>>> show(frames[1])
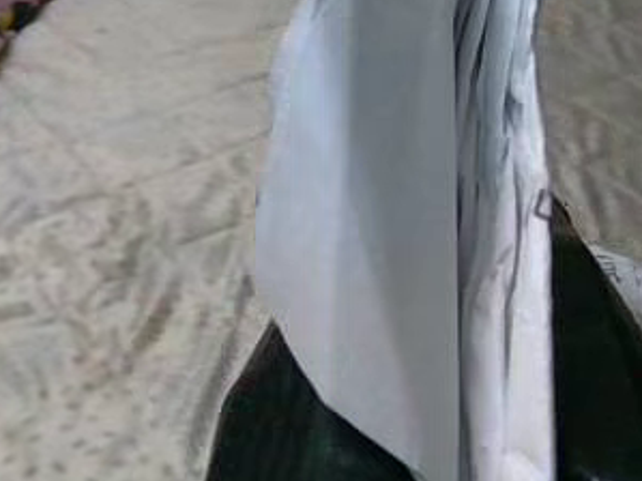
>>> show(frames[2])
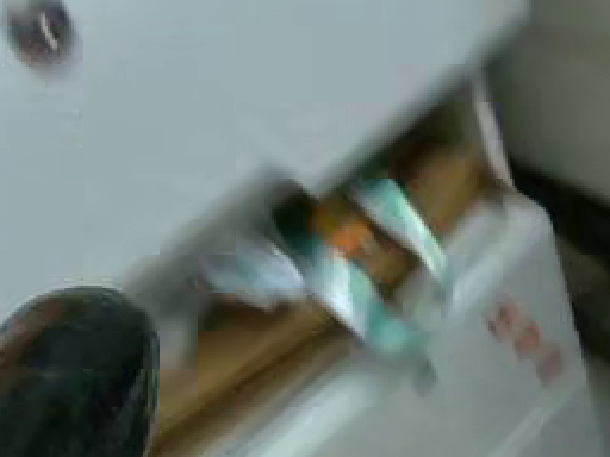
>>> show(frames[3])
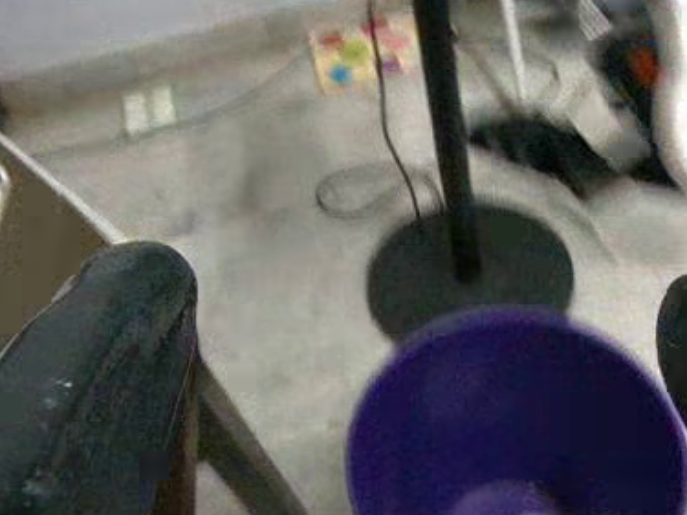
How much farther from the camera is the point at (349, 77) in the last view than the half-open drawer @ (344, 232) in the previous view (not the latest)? 34.6 inches.
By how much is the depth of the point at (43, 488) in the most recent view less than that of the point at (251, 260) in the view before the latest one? 15.7 inches.
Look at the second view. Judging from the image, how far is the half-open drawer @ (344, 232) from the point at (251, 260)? 2.0 inches.
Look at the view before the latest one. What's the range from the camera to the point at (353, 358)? 19.6 inches.
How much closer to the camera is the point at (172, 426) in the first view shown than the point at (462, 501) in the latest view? 11.1 inches.
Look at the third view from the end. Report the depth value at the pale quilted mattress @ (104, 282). 26.1 inches.
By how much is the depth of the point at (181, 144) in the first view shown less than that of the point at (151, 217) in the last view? 16.6 inches.
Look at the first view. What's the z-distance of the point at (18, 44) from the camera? 36.4 inches.
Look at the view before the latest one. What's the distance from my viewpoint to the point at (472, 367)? 22.1 inches.
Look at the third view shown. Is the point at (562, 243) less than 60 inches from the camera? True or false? True.
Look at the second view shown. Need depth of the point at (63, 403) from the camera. 3.0 inches.
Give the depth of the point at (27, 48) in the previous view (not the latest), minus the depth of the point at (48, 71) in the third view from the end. -22.3 inches.
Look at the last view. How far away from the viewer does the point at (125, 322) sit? 3.0 inches.
